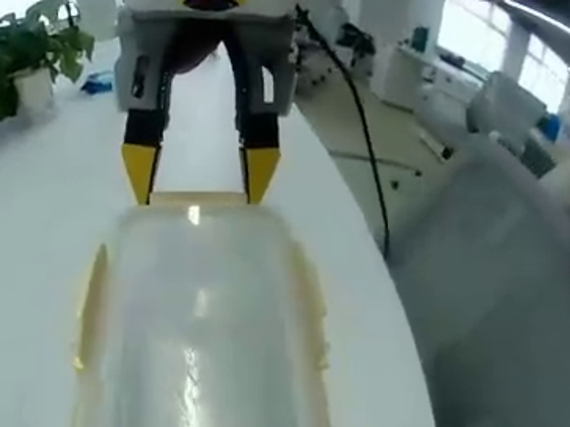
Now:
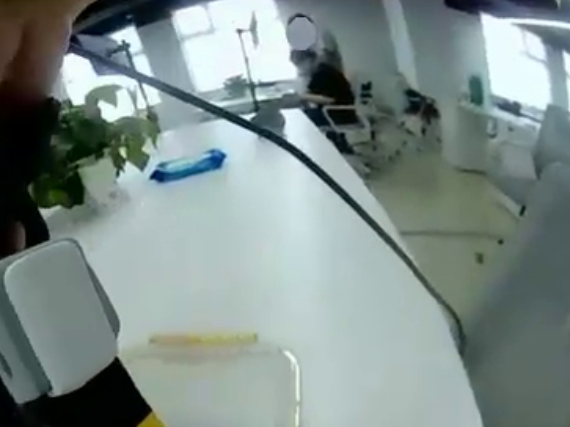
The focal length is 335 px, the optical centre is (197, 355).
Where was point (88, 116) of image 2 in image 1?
[31, 29]
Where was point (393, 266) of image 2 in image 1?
[327, 184]
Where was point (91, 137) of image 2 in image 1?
[33, 49]
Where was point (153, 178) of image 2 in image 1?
[84, 89]
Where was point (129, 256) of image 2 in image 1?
[74, 162]
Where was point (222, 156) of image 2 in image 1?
hidden
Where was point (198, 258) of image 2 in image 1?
hidden
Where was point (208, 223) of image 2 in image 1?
hidden
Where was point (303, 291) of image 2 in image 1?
hidden
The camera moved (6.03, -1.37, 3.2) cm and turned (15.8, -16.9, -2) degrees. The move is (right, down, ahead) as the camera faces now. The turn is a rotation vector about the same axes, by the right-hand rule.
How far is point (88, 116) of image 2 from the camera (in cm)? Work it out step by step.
In image 1: (31, 29)
Lens distortion: too large to triangulate
Estimated depth ≈ 52.6 cm
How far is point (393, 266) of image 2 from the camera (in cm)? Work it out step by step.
In image 1: (327, 184)
Lens distortion: too large to triangulate
Estimated depth ≈ 29.3 cm
